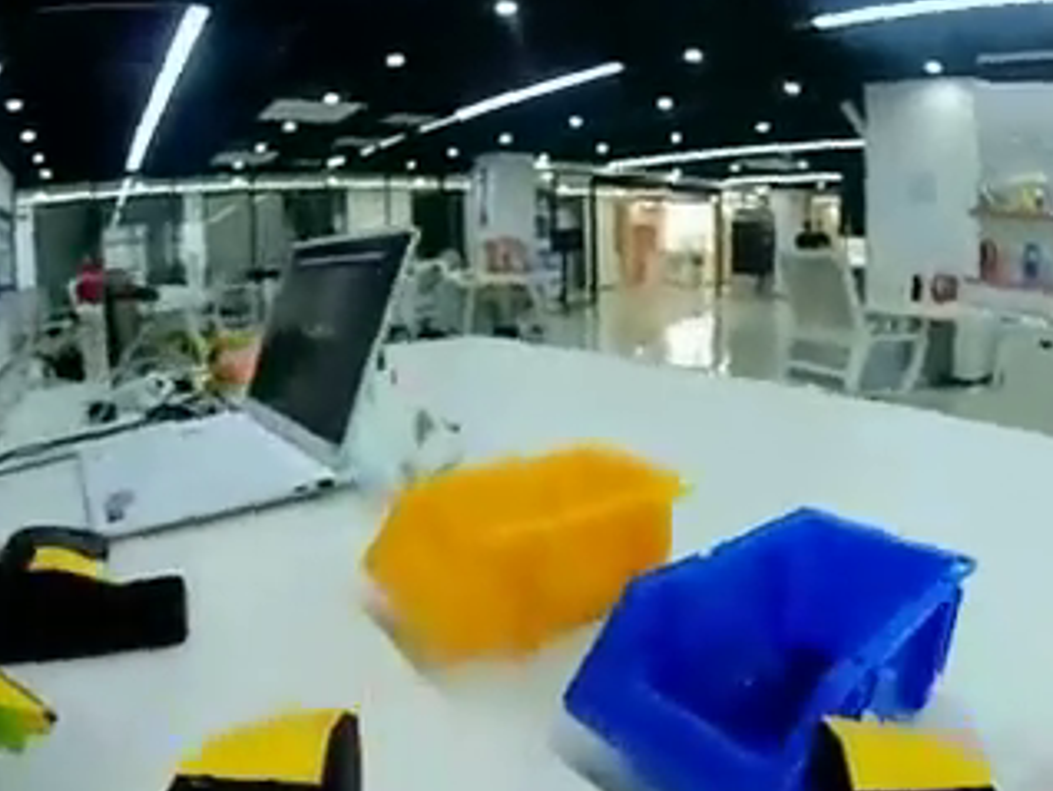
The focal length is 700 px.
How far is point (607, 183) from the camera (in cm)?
492.9
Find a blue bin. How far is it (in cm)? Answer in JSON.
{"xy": [812, 620], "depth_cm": 35.3}
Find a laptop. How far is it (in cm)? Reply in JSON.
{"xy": [193, 471], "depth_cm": 63.8}
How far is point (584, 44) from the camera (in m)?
4.295
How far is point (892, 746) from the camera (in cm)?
8.8
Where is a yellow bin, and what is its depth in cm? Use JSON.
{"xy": [511, 554], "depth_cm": 36.0}
